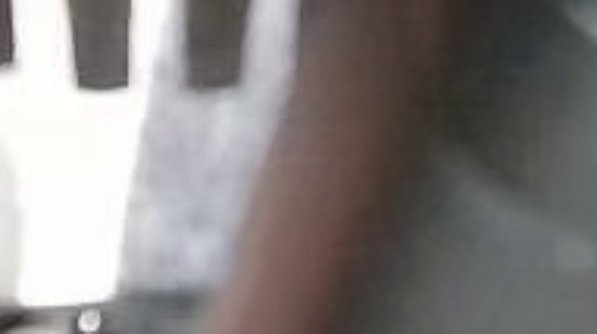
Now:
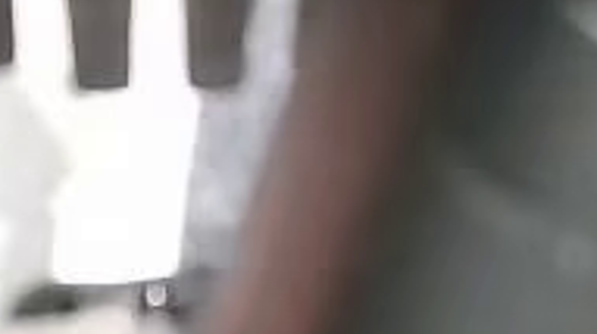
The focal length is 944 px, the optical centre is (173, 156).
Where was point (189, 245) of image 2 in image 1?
[126, 268]
